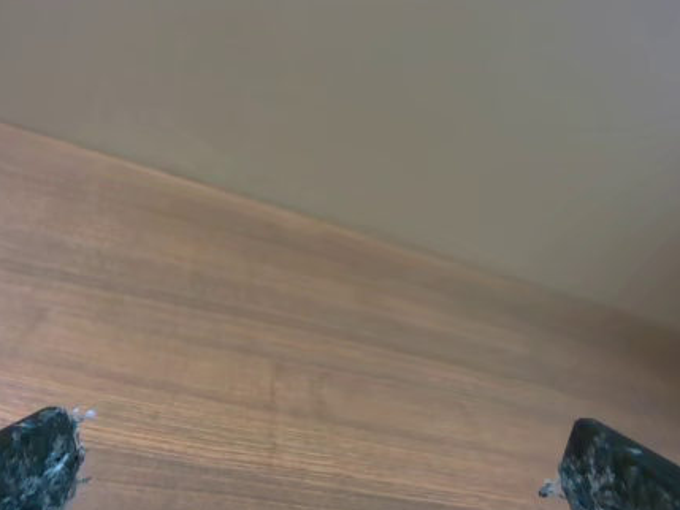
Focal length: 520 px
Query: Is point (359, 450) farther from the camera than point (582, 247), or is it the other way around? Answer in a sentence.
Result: Of point (359, 450) and point (582, 247), the more remote from the camera is point (582, 247).
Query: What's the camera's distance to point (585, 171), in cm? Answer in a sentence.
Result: By my estimate, point (585, 171) is 66.6 cm from the camera.
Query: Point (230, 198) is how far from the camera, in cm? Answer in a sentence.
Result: In camera coordinates, point (230, 198) has a depth of 60.2 cm.
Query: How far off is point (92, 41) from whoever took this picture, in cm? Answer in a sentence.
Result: Point (92, 41) is at a depth of 52.1 cm.
